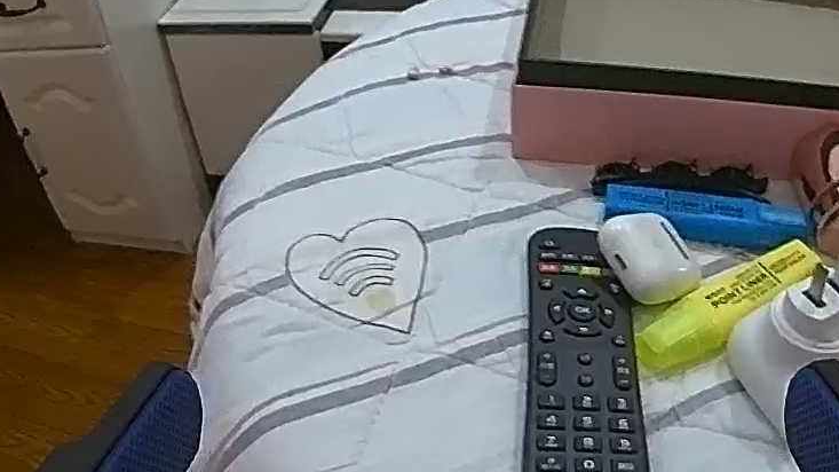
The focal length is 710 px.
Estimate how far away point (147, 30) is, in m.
1.084
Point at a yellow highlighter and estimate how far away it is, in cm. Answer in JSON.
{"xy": [722, 304], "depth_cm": 27.9}
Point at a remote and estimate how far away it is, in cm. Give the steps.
Pixel: (585, 384)
Edges: (525, 384), (639, 384)
Span in pixels = 639 - 525 = 114 px
Real span ≈ 4.2 cm
Depth = focal length × real span / span in pixels = 710 × 4.2 / 114 = 26.2 cm
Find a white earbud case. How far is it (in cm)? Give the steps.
Pixel: (648, 258)
Edges: (619, 216), (679, 299)
Span in pixels = √((679 - 619)² + (299 - 216)²) = 102 px
Real span ≈ 4.4 cm
Depth = focal length × real span / span in pixels = 710 × 4.4 / 102 = 30.6 cm
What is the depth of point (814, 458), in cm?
9.4
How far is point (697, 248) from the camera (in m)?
0.323
